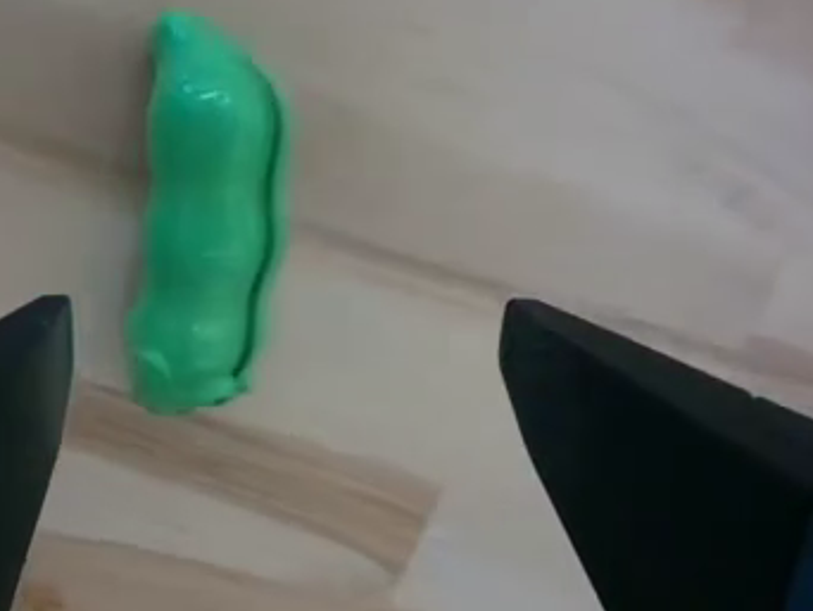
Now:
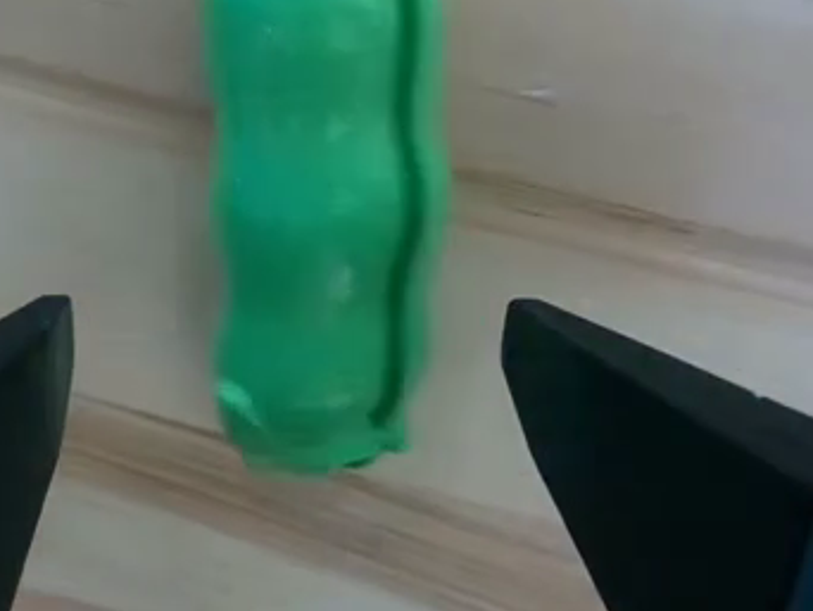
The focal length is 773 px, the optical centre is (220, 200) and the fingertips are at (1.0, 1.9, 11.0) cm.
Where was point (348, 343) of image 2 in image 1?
[223, 327]
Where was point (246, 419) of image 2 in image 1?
[162, 374]
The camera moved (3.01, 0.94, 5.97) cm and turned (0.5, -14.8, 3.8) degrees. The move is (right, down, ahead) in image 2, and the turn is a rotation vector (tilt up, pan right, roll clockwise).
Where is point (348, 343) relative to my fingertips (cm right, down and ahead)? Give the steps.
In image 1: (223, 327)
Lens distortion: small
With the camera's turn undone = (223, 327) rotated by (-0.5, 14.8, -3.8) degrees = (437, 331)
Shift in x = 437 − 348 = 89 px
Pixels from centre = 437 − 220 = 217 px
Depth = (focal length × move right − pixels from centre × move ahead) ÷ shift = (773 × 3.01 − 217 × 5.97) ÷ 89 = (2326.73 − 1295.49) ÷ 89 = 1031.24 ÷ 89 = 11.6 cm
Right of the camera = (x − centre x) × depth ÷ focal length = (348 − 220) × 11.6 ÷ 773 = 1.9 cm
Down from the camera = (y − centre y) × depth ÷ focal length = (343 − 200) × 11.6 ÷ 773 = 2.1 cm
Offset = (right, down, depth) − fingertips = (1.9, 2.1, 11.6) − (1.0, 1.9, 11.0) = (0.9, 0.2, 0.6) cm
Between the fingers? maybe
